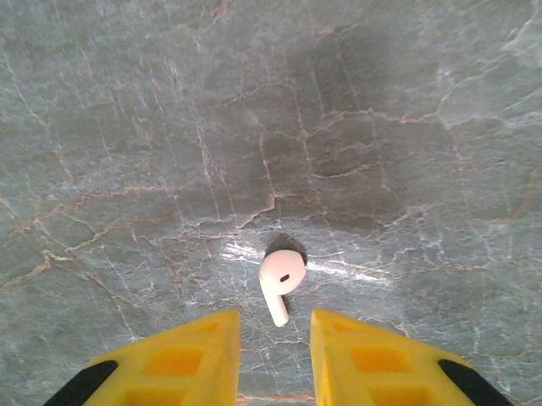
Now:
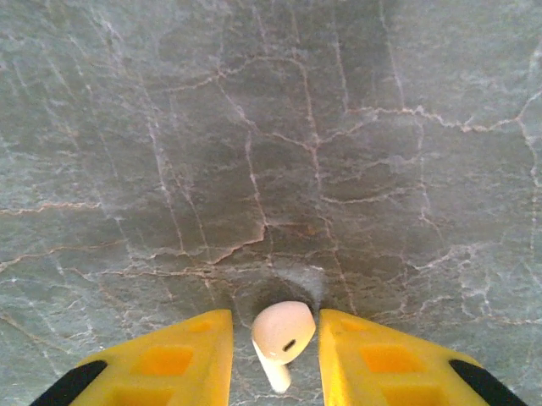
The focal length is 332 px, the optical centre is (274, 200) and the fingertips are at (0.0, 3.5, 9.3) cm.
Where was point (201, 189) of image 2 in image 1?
[231, 172]
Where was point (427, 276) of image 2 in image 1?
[394, 231]
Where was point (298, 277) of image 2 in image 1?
[300, 235]
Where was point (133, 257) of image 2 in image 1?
[184, 225]
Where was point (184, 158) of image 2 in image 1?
[219, 151]
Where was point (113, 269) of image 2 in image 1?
[171, 235]
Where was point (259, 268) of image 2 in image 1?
[272, 230]
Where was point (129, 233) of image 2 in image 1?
[182, 207]
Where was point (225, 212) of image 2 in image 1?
[247, 189]
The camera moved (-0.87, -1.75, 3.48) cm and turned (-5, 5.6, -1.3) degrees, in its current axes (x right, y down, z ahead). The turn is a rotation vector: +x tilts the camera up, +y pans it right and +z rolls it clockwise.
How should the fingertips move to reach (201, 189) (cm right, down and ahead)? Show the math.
In image 1: (231, 172)
Lens distortion: small
With the camera's turn undone = (231, 172) rotated by (5, -5.6, 1.3) degrees = (198, 140)
Shift in y = 140 - 189 = -49 px
Pixels from centre = 140 - 200 = -60 px
Depth = (focal length · move down - pixels from centre · move ahead) / shift = (332 · (-1.75) - (-60) · 3.48) / (-49) = (-581 - (-208.8)) / (-49) = -372.2 / (-49) = 7.6 cm
Right of the camera = (x - centre x) · depth / focal length = (201 - 274) · 7.6 / 332 = -1.7 cm
Down from the camera = (y - centre y) · depth / focal length = (189 - 200) · 7.6 / 332 = -0.3 cm
Offset = (right, down, depth) - fingertips = (-1.7, -0.3, 7.6) - (0.0, 3.5, 9.3) = (-1.7, -3.8, -1.7) cm
Would the fingertips close on that exact spot? no
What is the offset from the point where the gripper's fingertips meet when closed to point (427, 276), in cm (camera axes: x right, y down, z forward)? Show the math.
In image 1: (394, 231)
Lens distortion: small
With the camera's turn undone = (394, 231) rotated by (5, -5.6, 1.3) degrees = (358, 204)
Shift in y = 204 - 276 = -72 px
Pixels from centre = 204 - 200 = 4 px
Depth = (focal length · move down - pixels from centre · move ahead) / shift = (332 · (-1.75) - 4 · 3.48) / (-72) = (-581 - 13.92) / (-72) = -594.92 / (-72) = 8.3 cm
Right of the camera = (x - centre x) · depth / focal length = (427 - 274) · 8.3 / 332 = 3.8 cm
Down from the camera = (y - centre y) · depth / focal length = (276 - 200) · 8.3 / 332 = 1.9 cm
Offset = (right, down, depth) - fingertips = (3.8, 1.9, 8.3) - (0.0, 3.5, 9.3) = (3.8, -1.6, -1.0) cm
Would the fingertips close on that exact spot? no
